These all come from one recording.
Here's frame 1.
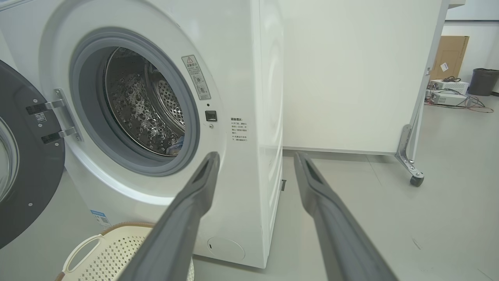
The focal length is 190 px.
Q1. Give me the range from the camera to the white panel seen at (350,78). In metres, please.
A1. approx. 0.856 metres

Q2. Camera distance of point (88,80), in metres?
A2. approx. 0.447 metres

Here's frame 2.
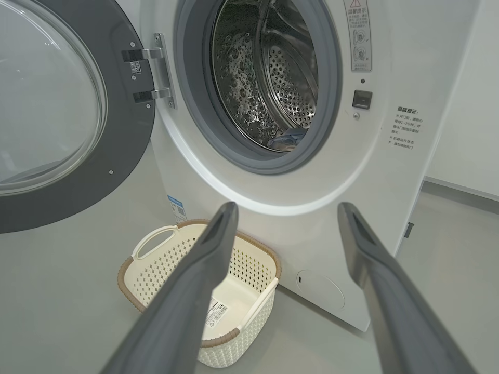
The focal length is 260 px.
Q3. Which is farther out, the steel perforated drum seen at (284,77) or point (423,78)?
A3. the steel perforated drum seen at (284,77)

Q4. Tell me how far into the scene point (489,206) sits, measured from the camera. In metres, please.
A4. approx. 0.845 metres

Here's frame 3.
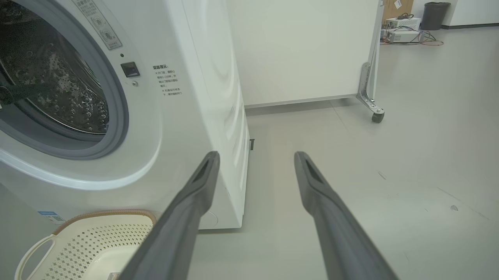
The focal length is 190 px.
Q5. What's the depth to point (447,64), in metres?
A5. approx. 1.329 metres

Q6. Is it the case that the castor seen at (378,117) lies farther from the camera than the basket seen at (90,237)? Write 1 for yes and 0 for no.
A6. 1

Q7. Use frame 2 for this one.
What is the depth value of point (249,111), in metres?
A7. approx. 0.763 metres

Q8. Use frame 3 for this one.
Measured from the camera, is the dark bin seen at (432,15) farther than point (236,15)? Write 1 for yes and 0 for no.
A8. 1

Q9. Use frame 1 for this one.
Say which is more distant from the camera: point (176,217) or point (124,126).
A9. point (124,126)

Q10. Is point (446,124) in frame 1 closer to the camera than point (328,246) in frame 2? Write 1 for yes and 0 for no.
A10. 0

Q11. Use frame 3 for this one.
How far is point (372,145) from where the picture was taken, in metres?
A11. approx. 0.782 metres

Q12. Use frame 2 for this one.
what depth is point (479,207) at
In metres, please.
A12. approx. 0.846 metres

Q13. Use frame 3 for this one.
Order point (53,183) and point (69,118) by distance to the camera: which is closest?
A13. point (53,183)

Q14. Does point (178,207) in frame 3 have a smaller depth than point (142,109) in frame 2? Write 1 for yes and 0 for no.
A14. 1

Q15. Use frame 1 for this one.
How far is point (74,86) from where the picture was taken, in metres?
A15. approx. 0.430 metres

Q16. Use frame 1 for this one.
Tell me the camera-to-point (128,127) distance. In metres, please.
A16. approx. 0.677 metres

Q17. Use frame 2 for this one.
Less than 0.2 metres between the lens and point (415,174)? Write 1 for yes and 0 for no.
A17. 0

